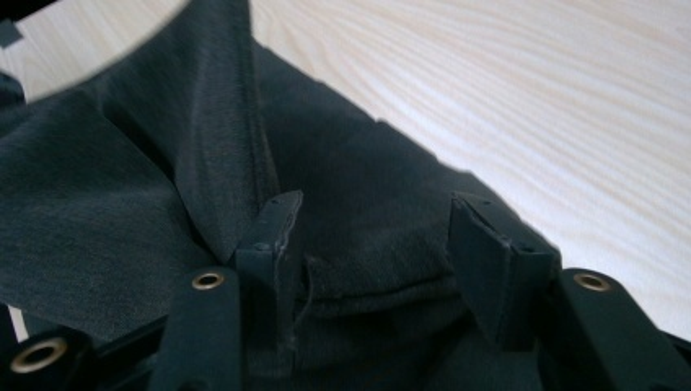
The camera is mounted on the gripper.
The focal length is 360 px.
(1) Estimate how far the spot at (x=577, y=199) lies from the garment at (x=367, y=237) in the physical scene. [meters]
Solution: Roughly 0.113 m
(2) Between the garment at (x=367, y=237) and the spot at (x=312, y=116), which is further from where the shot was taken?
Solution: The spot at (x=312, y=116)
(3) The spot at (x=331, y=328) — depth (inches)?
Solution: Roughly 6.8 in
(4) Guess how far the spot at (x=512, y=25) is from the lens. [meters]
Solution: Roughly 0.257 m
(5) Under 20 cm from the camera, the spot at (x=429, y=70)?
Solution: No
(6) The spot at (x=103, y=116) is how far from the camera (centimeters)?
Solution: Roughly 25.2 cm
